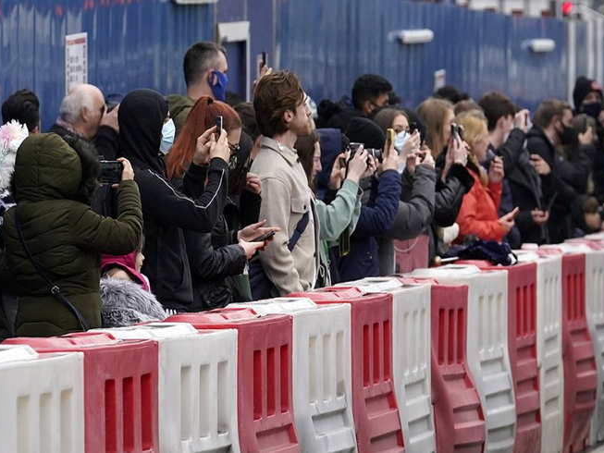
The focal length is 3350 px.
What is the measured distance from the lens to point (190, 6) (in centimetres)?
2680

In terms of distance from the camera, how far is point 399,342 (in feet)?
52.2

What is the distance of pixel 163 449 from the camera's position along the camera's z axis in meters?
11.8

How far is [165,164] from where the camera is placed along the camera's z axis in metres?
17.1

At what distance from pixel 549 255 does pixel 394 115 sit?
2536mm

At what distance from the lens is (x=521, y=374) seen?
18.8m

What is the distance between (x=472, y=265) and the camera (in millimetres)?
18899

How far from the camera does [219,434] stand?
12.5 metres

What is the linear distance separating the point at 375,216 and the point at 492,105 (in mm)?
8064

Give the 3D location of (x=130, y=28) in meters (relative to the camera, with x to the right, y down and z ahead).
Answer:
(-1.28, -1.49, 25.05)

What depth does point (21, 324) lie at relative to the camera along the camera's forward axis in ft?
45.1

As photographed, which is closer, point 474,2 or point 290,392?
point 290,392

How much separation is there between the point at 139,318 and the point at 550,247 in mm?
7423

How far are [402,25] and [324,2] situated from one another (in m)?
4.58

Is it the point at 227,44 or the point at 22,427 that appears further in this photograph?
the point at 227,44

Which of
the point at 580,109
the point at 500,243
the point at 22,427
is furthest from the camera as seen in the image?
the point at 580,109

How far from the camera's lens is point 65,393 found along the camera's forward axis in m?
10.7

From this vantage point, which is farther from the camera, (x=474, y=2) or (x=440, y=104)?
(x=474, y=2)

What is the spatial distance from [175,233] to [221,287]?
84 cm

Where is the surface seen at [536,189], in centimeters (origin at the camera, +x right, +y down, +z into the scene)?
(197, -31, 2823)

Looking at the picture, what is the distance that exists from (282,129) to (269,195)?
1.56 ft

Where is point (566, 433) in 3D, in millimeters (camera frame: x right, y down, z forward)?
(1601, 1251, 20256)

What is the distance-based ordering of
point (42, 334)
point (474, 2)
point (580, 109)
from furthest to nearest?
point (474, 2)
point (580, 109)
point (42, 334)
